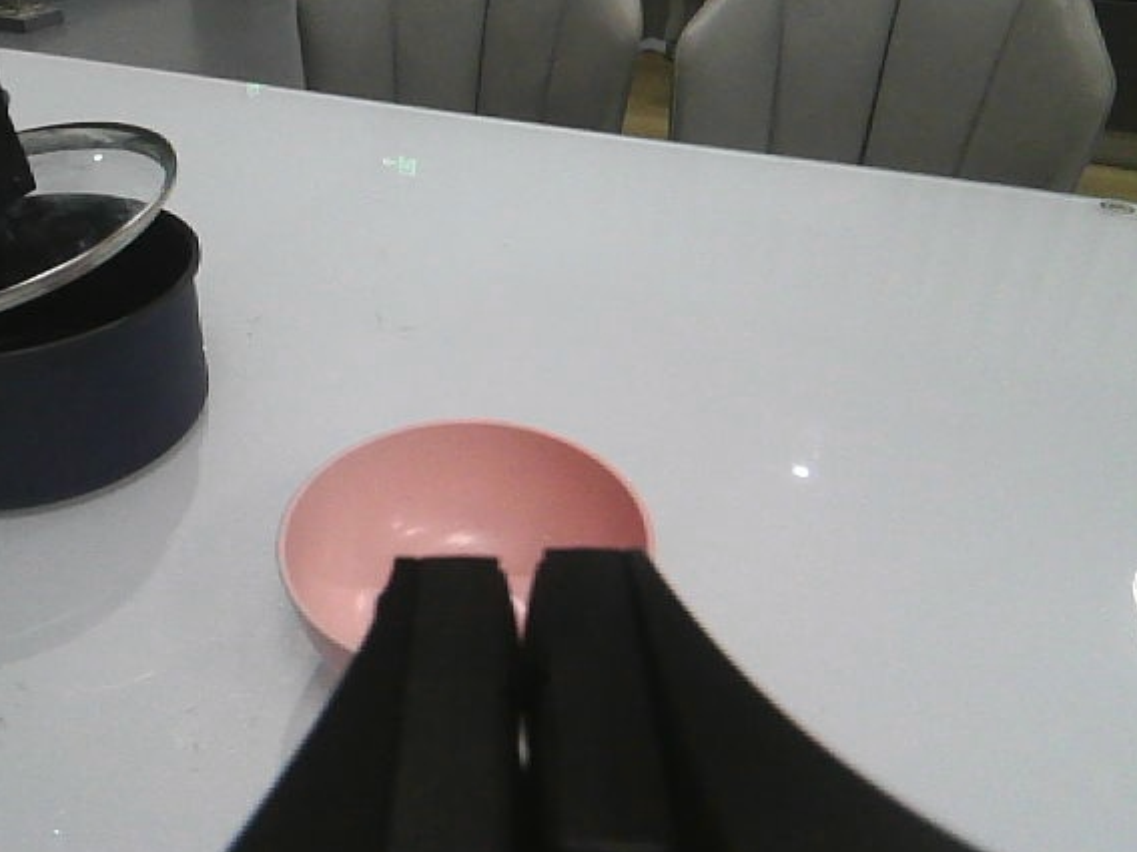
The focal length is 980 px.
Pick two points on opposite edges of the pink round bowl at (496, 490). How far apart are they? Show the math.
Real size: about 13.5 cm
Edges: (281, 569), (627, 485)
Apparent size = sqrt((627 - 281)^2 + (569 - 485)^2) = 356 px
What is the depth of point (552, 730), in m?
0.088
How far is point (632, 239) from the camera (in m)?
0.713
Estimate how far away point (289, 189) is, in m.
0.774
